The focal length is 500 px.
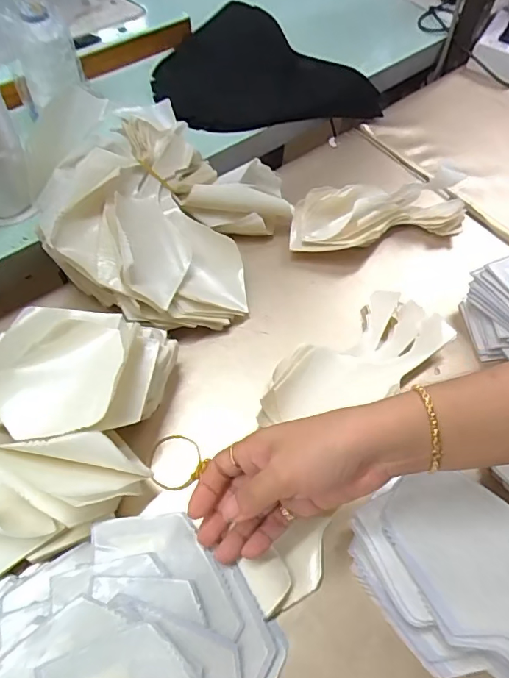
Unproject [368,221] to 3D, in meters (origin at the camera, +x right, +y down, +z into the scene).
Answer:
(0.116, -0.120, 0.508)

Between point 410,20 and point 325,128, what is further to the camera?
point 410,20

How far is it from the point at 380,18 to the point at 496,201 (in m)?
0.460

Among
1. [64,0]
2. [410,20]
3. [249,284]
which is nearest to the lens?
[249,284]

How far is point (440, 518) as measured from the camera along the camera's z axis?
1.189 feet

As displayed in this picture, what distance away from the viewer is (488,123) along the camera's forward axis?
0.660 m

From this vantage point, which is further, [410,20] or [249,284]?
[410,20]

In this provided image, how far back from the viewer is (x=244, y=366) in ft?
1.494

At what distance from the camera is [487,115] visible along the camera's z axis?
668 mm

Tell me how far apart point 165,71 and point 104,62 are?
72mm

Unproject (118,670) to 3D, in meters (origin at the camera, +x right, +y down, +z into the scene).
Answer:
(-0.079, 0.192, 0.287)

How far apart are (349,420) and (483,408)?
81 millimetres

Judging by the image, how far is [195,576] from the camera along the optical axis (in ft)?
1.123

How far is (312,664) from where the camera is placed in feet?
1.124

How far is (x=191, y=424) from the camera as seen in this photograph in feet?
1.382

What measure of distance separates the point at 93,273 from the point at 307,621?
0.318 m

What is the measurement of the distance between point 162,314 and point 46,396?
124 millimetres

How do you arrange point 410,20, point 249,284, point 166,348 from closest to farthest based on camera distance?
point 166,348 → point 249,284 → point 410,20

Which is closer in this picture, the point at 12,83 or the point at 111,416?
the point at 111,416

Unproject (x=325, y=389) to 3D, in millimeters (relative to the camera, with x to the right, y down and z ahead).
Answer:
(62, 44, 434)

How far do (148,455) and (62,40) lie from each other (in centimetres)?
41.5

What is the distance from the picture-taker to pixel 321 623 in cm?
35.5

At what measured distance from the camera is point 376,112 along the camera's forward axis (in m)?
0.639
